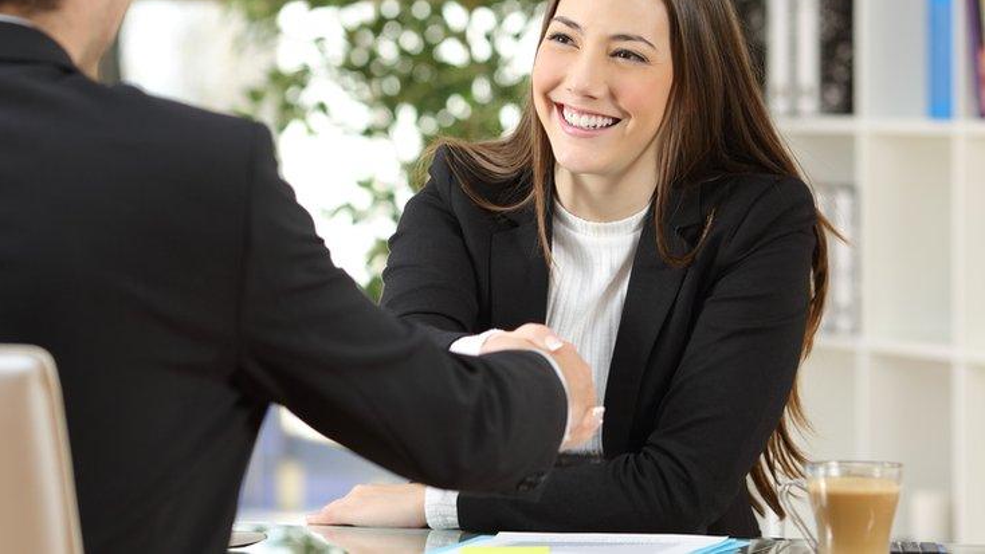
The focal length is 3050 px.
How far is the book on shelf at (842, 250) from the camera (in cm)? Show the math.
Opposite edges: (835, 184), (843, 335)
Real size ≈ 36.8 cm
Size in pixels = √((843 - 835)² + (335 - 184)²) = 151 px
Depth = focal length × real size / size in pixels = 3050 × 36.8 / 151 = 743.3 cm
